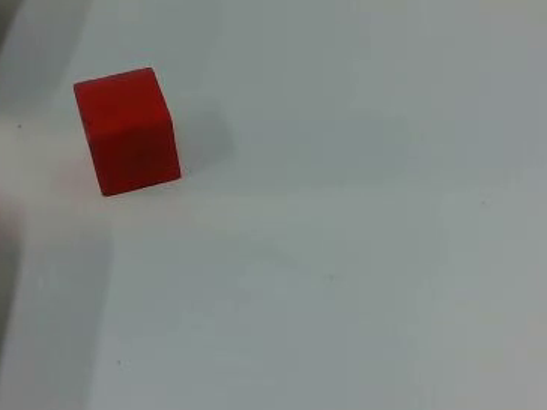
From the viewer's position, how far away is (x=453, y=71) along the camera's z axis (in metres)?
0.612

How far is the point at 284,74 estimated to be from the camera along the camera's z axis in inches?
24.32

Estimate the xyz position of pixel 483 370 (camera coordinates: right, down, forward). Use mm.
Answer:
(104, 82, 451)

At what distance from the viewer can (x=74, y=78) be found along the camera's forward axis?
2.050ft

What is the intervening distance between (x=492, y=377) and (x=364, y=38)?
28.1cm

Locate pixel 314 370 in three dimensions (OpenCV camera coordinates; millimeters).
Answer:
(21, 83, 455)

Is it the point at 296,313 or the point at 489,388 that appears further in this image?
the point at 296,313

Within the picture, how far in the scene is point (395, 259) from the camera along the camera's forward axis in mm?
504

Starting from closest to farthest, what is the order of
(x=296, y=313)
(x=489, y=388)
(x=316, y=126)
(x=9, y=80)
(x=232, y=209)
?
(x=489, y=388), (x=296, y=313), (x=232, y=209), (x=316, y=126), (x=9, y=80)

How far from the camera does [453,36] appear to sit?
63.7 centimetres

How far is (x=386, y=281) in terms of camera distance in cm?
49.3

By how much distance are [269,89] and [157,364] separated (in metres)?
0.223

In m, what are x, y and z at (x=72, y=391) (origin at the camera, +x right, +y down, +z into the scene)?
(-0.100, 0.093, 0.453)

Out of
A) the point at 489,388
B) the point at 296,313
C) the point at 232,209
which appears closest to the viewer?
the point at 489,388

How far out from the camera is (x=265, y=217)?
1.739 feet

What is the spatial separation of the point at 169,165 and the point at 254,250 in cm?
7.8

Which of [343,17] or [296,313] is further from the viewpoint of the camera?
[343,17]

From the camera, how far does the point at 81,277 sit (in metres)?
0.504

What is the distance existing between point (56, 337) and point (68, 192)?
10.7 centimetres

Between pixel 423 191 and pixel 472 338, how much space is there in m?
0.107

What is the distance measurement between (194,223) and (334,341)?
116 millimetres

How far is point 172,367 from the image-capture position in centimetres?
46.0

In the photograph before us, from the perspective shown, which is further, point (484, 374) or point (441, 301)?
point (441, 301)
